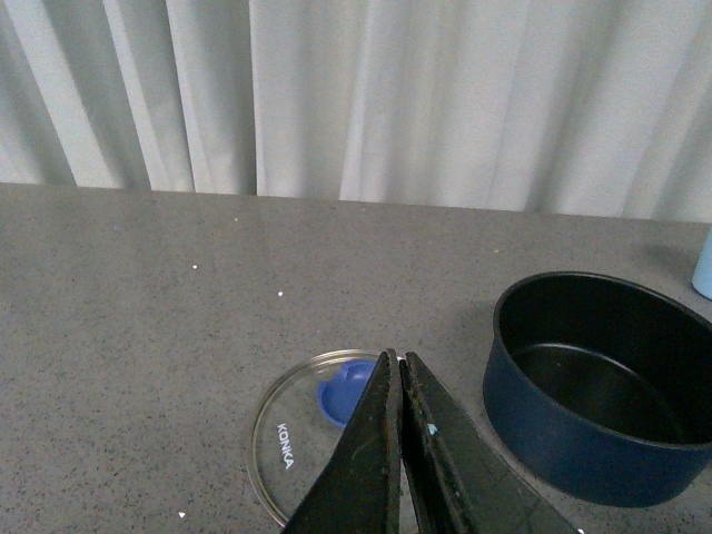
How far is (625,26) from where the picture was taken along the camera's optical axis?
51.4 cm

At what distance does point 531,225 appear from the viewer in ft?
2.073

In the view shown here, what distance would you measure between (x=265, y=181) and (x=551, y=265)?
0.420 metres

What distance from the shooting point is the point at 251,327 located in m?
0.444

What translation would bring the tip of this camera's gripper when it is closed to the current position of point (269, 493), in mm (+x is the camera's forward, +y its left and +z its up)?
(199, 67, -129)

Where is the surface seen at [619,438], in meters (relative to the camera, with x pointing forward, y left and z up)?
(0.252, -0.151, -0.095)

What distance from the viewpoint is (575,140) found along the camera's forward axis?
0.604 m

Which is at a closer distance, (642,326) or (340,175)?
(642,326)

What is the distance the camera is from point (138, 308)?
1.541 feet

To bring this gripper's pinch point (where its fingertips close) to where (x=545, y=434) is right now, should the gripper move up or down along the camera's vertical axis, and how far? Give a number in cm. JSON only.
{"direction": "down", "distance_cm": 8.4}

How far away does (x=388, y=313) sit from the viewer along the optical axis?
0.466 meters

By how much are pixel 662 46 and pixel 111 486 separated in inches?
27.65

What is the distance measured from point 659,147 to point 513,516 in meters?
0.704

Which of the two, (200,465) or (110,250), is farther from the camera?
(110,250)

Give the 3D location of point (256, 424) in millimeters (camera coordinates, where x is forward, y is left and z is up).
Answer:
(346, 77, -118)

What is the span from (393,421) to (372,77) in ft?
1.858

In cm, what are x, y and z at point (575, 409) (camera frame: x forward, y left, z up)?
(36.5, -18.3, -11.3)

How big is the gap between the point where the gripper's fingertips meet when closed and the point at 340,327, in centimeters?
34.5

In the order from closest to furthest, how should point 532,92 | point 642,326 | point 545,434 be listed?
point 545,434
point 642,326
point 532,92

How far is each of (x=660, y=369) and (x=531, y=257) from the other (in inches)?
8.61

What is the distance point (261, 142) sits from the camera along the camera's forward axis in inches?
24.97

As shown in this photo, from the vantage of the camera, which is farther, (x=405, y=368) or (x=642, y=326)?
(x=642, y=326)

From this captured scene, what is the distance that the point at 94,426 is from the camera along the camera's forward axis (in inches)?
13.59

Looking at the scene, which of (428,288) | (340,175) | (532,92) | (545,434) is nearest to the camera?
(545,434)

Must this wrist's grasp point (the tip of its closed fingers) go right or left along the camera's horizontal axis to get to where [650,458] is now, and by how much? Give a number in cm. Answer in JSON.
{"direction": "right", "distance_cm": 16.2}

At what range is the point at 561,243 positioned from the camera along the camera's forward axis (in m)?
0.590

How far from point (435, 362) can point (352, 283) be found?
0.147 metres
